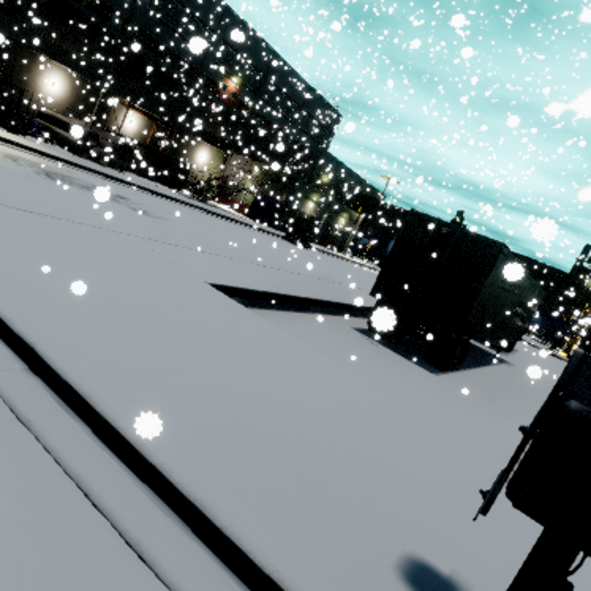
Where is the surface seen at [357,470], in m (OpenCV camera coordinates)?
(0.57, 1.66, 5.01)

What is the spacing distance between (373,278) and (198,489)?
40.7 m

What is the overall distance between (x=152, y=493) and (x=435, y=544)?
7.79ft

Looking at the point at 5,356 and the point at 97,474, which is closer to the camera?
the point at 97,474

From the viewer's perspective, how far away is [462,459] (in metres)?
6.90

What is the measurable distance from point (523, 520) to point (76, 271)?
20.4 feet

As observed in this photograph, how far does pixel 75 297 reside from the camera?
19.0ft

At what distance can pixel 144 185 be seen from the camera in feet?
88.7

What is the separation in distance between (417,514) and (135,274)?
553 centimetres

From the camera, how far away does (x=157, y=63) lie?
34.3 meters

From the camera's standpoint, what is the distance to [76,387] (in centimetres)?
390

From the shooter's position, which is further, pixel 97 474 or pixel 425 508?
pixel 425 508

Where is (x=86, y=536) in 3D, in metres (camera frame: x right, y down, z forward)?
(-1.25, 1.43, 2.94)

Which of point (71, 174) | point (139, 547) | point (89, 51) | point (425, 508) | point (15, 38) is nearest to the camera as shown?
point (139, 547)

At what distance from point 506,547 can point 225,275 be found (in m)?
8.15

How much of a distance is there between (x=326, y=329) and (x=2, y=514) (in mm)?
11303

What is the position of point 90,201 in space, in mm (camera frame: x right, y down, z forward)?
(-6441, -2958, 15098)

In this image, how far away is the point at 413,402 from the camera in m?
10.5

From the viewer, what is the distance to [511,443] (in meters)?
9.92

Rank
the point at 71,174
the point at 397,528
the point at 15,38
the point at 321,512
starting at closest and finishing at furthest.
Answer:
the point at 321,512 → the point at 397,528 → the point at 71,174 → the point at 15,38

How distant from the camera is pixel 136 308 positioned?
6470 mm

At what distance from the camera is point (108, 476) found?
342 cm
